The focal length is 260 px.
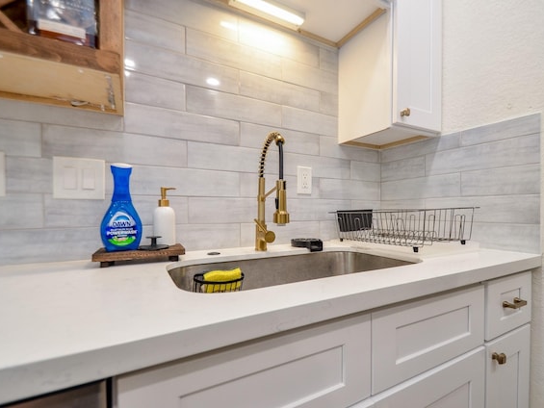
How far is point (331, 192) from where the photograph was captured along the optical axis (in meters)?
1.31

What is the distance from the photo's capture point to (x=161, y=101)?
0.94m

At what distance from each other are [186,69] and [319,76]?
649 millimetres

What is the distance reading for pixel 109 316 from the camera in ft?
1.25

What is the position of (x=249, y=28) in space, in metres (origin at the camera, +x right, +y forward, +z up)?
(-0.09, 1.10, 0.74)

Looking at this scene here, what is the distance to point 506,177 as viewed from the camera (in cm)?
98

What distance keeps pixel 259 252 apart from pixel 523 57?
1242mm

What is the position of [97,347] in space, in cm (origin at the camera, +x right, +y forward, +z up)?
(-20, 30, -16)

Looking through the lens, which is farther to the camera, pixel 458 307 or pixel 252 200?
pixel 252 200

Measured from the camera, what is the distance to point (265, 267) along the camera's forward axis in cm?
97

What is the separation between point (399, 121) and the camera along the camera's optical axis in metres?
1.06

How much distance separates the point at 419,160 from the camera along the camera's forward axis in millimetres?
1296

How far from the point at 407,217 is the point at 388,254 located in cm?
55

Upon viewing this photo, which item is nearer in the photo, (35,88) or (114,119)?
(35,88)

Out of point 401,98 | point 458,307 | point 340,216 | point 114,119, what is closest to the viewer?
point 458,307

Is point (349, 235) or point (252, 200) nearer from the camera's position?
point (252, 200)

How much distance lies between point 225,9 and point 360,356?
1.26m

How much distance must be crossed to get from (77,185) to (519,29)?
5.49 ft

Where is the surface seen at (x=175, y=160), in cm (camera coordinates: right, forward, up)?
(-35, 96, 16)

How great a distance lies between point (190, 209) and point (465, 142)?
1.21 meters

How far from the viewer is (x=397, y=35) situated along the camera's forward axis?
105 cm

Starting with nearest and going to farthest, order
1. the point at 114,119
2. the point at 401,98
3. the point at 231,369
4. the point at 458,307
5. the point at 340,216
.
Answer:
the point at 231,369 → the point at 458,307 → the point at 114,119 → the point at 401,98 → the point at 340,216

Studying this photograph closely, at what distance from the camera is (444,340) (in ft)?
2.11
